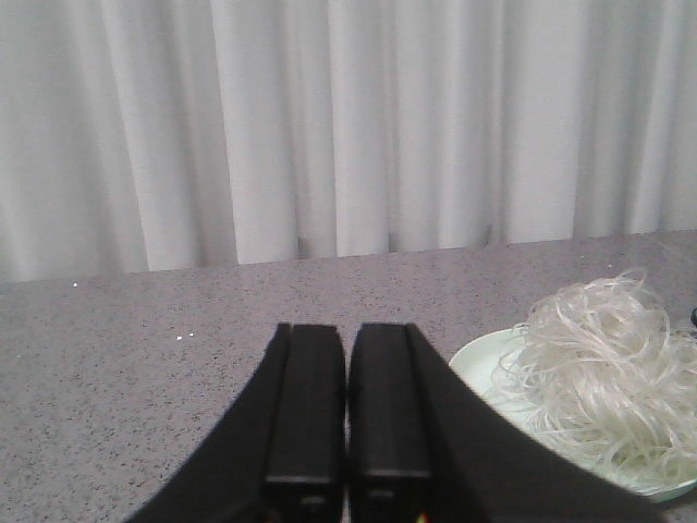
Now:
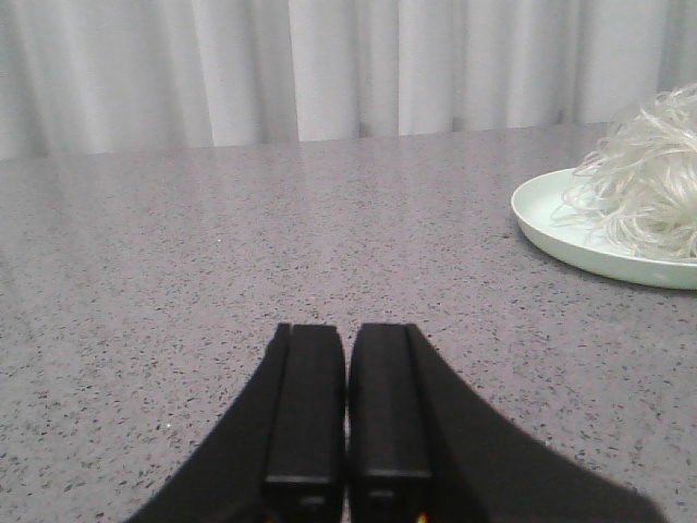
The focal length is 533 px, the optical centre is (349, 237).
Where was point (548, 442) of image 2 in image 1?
out of view
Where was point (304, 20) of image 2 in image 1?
[240, 153]
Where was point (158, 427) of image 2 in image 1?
out of view
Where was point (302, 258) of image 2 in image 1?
hidden
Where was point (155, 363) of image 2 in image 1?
out of view
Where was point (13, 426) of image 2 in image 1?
out of view
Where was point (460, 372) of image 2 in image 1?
out of view
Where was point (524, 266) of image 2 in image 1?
hidden
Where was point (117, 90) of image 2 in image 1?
[45, 217]
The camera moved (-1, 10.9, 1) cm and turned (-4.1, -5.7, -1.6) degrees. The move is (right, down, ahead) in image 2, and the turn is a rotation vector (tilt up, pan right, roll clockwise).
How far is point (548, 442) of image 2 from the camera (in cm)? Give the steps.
In image 1: out of view, so can't triangulate
Depth ≈ 20.3 cm
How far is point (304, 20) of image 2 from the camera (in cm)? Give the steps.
In image 1: (240, 153)
Lens distortion: small
Corrected for the turn = (240, 153) rotated by (4.1, 5.7, 1.6) degrees = (296, 113)
Shift in y = 113 − 20 = 93 px
Pixels from centre = 113 − 237 = -124 px
Depth = (focal length × move down − pixels from centre × move ahead) / shift = (533 × 10.9 − (-124) × 1) / 93 = (5809.7 − (-124)) / 93 = 5933.7 / 93 = 63.8 cm
